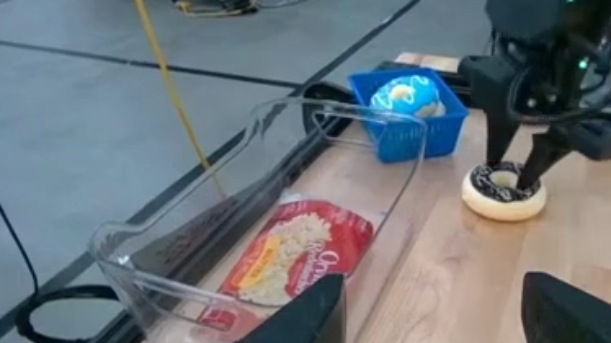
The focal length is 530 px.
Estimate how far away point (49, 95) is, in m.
2.84
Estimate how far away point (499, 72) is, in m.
0.44
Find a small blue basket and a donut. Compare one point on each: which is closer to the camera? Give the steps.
Small blue basket: pixel (396, 144), depth ≈ 59.2 cm
Donut: pixel (494, 198), depth ≈ 51.2 cm
Comparison: 51.2 < 59.2
Answer: donut
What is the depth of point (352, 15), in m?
3.93
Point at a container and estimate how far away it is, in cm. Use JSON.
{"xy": [301, 154], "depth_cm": 59.5}
